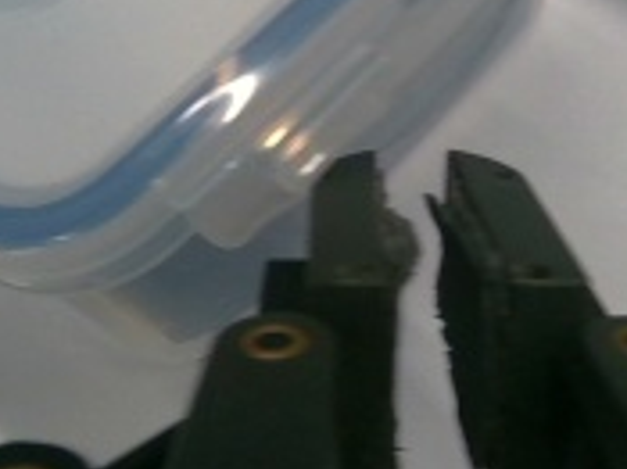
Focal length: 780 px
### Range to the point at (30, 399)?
Close to 147 millimeters.

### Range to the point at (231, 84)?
Close to 93 millimeters.

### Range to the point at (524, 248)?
Close to 80 millimeters.

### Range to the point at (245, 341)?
Close to 72 millimeters.

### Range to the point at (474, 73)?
Close to 161 millimeters.

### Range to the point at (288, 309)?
Close to 80 millimeters.

